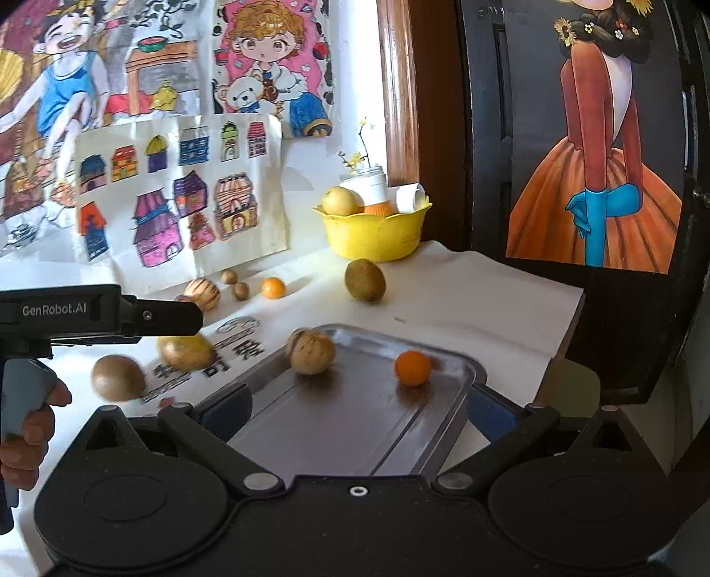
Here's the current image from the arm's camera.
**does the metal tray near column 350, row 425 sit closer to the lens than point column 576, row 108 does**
yes

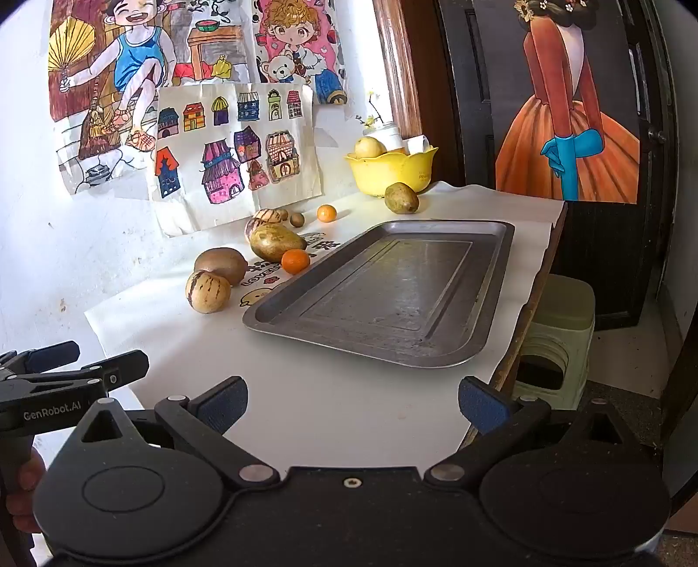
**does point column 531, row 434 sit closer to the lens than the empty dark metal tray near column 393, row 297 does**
yes

